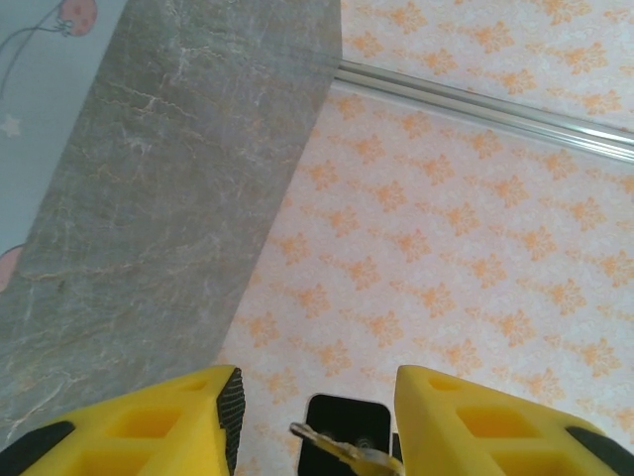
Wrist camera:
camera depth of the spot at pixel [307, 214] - 68 centimeters.
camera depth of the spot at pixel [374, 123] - 70 centimeters.
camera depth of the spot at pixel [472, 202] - 65 centimeters.
